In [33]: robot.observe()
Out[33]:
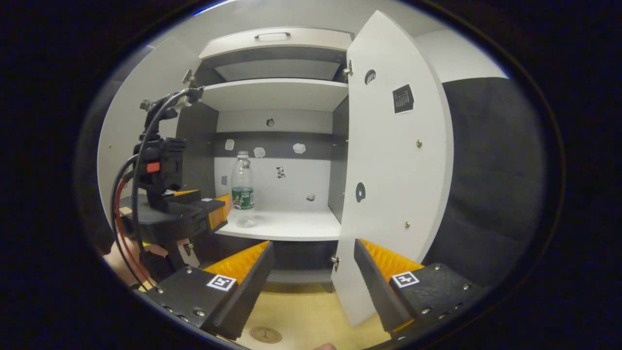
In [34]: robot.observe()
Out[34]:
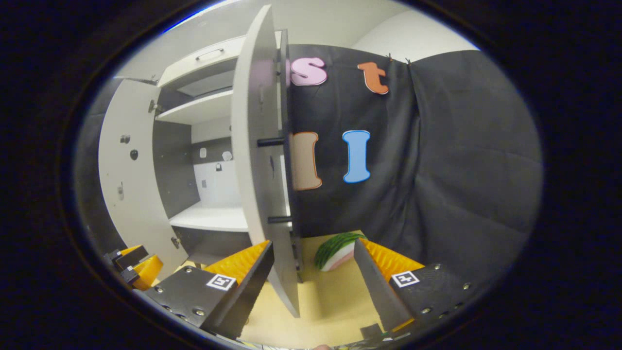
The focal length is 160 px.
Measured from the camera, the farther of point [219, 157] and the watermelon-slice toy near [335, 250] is point [219, 157].
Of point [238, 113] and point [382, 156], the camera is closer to point [238, 113].
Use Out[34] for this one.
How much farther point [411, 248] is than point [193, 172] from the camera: 0.21m.
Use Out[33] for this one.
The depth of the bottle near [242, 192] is 0.37m.
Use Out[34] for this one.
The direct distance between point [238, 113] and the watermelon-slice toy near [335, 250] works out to 0.57m.
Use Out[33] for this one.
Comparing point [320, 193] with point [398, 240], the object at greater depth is point [320, 193].
